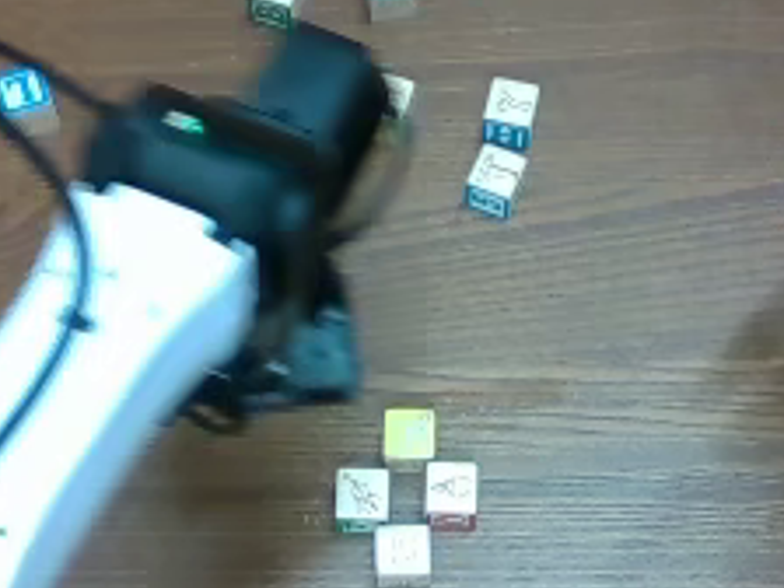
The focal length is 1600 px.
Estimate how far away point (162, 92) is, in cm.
56.9
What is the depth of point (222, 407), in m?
0.72
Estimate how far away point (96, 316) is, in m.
0.51
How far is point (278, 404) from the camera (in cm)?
73.4
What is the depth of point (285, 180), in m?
0.56
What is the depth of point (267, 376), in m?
0.71
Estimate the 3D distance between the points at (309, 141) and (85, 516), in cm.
15.7
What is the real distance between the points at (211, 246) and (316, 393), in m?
0.21
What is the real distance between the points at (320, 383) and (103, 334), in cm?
23.1
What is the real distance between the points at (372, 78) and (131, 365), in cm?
21.0
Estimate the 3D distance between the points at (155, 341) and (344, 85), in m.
0.17
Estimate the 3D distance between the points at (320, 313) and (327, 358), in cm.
2.2
